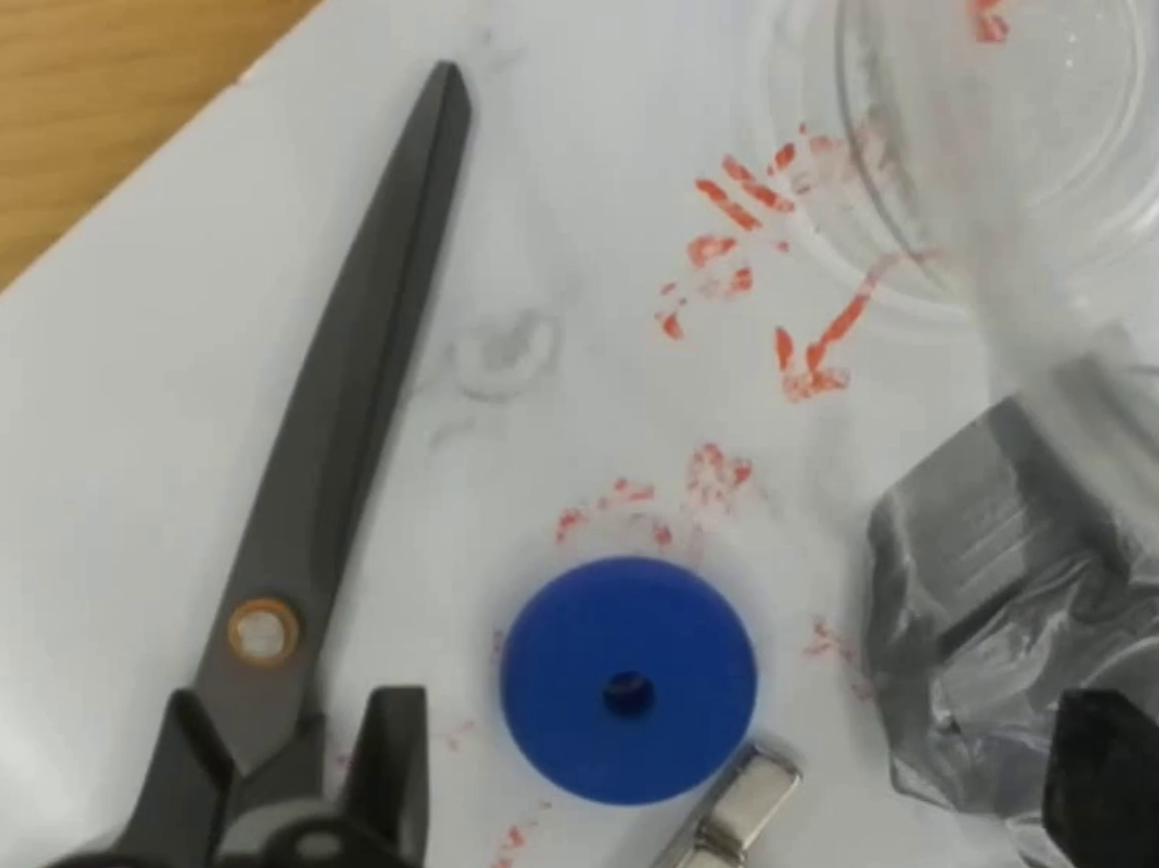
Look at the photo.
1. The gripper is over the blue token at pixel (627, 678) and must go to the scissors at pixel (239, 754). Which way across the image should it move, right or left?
left
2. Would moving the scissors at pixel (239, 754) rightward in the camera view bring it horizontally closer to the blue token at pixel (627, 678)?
yes
